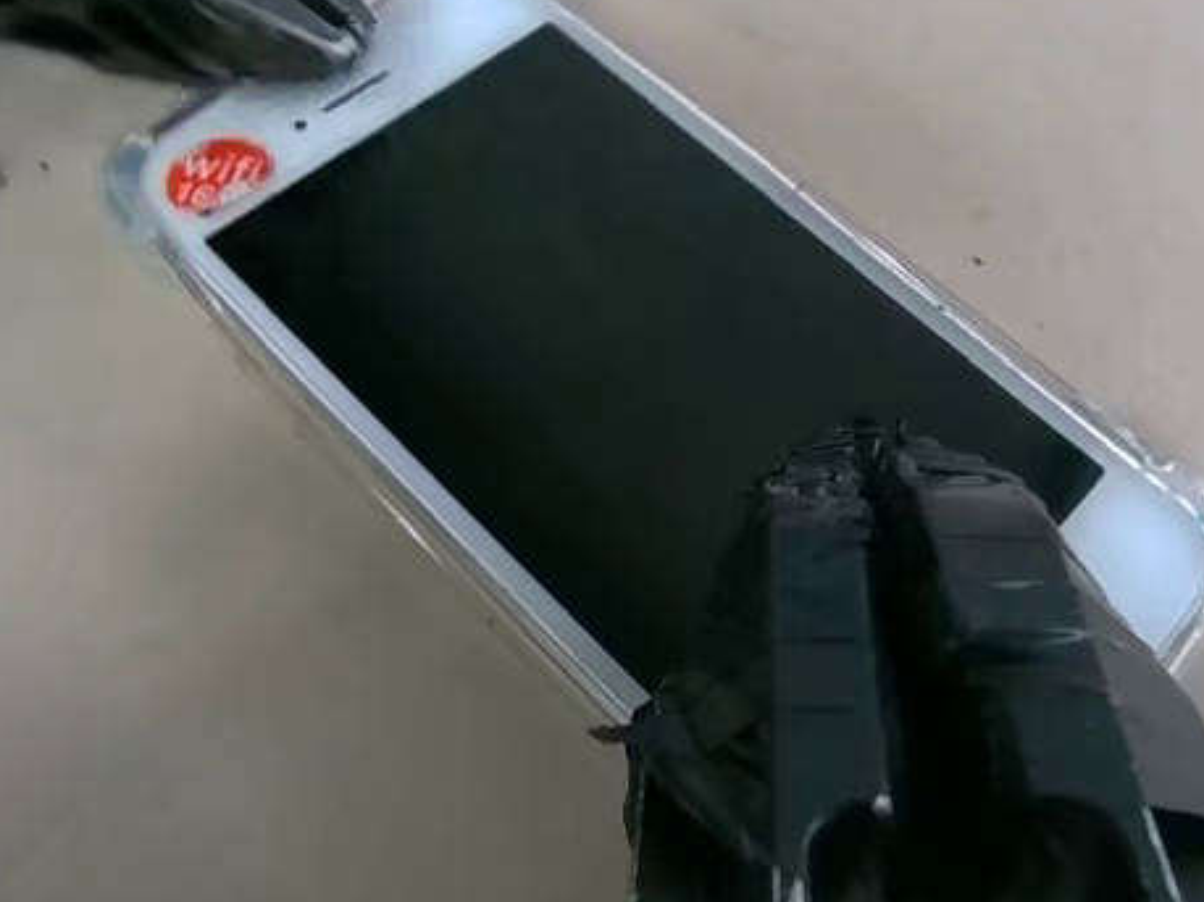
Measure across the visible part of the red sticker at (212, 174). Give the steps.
True size ≈ 1.2 cm
Endpoints: (170, 196), (264, 149)
Size in the image = sqrt((264 - 170)^2 + (196 - 149)^2) = 105 px
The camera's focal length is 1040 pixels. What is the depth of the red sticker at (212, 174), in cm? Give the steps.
Depth = focal length * true size / size in the image = 1040 * 1.2 / 105 = 11.9 cm
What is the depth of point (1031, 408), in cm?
11.2
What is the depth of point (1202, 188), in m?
0.139
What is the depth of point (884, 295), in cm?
11.8
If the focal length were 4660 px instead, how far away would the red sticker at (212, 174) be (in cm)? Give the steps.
Depth = focal length * true size / size in the image = 4660 * 1.2 / 105 = 53.3 cm
